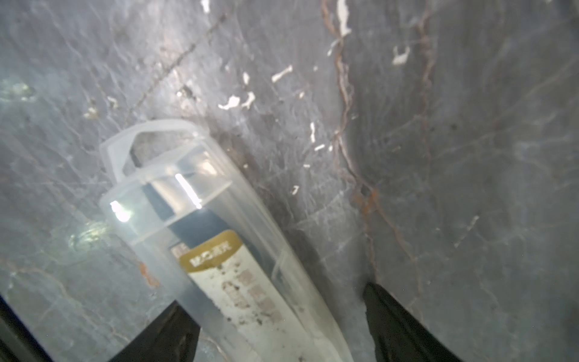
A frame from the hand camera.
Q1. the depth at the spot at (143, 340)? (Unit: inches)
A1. 2.5

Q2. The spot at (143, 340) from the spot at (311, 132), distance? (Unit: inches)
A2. 3.3

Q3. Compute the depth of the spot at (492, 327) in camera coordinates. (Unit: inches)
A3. 4.0

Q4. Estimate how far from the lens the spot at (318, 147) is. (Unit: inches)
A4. 2.9

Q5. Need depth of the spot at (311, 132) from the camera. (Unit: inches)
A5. 2.8

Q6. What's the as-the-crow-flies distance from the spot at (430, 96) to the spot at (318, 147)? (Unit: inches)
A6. 1.6

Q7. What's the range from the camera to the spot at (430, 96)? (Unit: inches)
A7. 2.7

